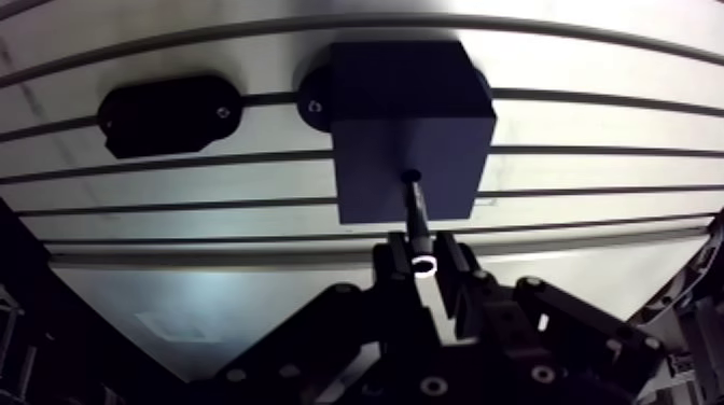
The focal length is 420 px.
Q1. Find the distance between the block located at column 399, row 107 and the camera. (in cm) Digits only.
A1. 18

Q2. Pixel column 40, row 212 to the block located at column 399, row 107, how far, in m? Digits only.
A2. 0.37

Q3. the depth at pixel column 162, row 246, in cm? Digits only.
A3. 37

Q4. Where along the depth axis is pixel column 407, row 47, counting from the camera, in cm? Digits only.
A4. 21

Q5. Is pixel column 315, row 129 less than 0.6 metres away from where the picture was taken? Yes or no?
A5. Yes

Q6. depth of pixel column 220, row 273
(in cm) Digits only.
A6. 38

